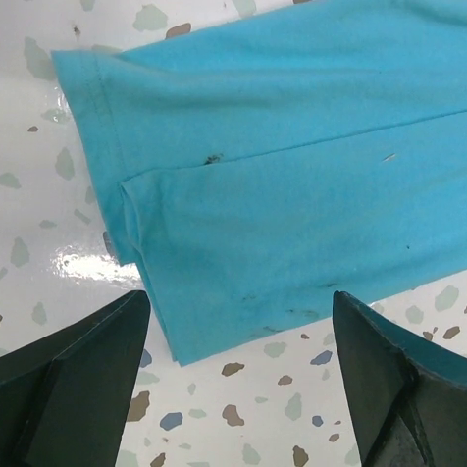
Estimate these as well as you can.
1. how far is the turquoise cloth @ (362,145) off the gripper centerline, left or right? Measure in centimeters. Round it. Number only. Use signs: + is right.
+7
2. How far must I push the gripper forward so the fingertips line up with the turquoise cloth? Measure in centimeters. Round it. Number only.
12
